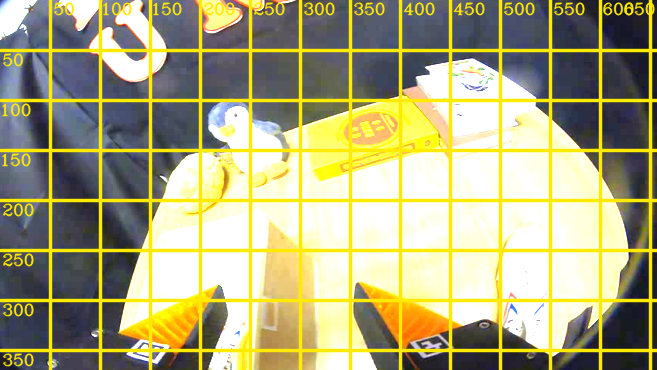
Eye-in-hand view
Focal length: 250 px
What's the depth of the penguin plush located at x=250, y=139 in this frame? Approximately 52.6cm.
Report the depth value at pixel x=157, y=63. Approximately 59.7cm.
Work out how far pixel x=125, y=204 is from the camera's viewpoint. Approximately 81.6cm.
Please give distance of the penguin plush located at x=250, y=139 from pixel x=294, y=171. Approximately 13.2cm.
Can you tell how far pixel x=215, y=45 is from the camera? Approximately 58.0cm.
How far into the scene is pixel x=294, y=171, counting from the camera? Approximately 57.3cm.
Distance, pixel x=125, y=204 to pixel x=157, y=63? Approximately 68.8cm.
